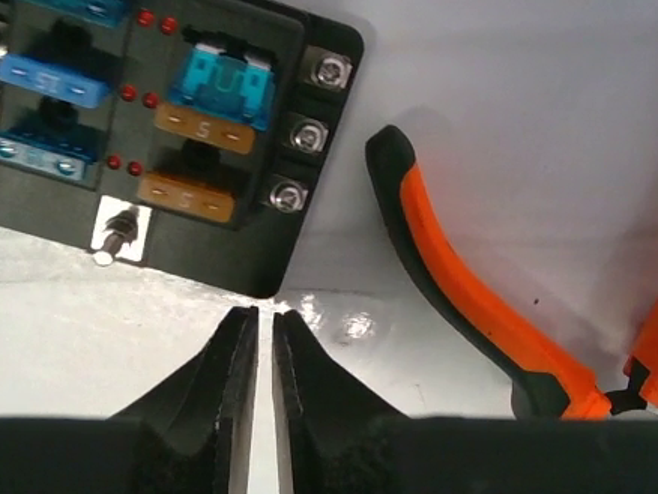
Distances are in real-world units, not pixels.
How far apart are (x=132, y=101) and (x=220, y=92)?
0.020m

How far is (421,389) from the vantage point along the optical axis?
175mm

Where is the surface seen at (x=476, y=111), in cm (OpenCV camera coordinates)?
(3.5, -3.2, 14.4)

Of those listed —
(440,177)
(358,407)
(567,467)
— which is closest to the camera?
(567,467)

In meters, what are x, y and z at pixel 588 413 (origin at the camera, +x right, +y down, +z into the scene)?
(0.065, 0.042, 0.154)

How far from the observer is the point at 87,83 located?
0.116 meters

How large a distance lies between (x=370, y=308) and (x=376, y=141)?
4.9 cm

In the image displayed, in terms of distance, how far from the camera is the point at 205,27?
0.122 metres

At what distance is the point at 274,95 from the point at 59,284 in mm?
80

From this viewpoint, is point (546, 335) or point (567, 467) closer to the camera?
point (567, 467)

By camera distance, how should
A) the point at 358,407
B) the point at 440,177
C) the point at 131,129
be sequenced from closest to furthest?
the point at 358,407 < the point at 131,129 < the point at 440,177

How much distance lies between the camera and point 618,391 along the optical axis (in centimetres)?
16.2

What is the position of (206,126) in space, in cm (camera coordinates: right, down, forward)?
(-2.7, -2.6, 12.6)

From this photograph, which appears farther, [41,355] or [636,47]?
[41,355]

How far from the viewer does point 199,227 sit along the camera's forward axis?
144 millimetres

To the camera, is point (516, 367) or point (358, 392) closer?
point (358, 392)

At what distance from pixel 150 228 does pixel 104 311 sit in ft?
0.108

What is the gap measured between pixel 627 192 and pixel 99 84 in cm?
12.9

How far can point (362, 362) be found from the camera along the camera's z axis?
6.71 inches

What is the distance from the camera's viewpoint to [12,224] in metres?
0.142

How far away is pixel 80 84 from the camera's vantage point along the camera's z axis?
116mm

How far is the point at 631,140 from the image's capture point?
0.491 ft

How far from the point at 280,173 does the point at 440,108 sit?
0.135 feet
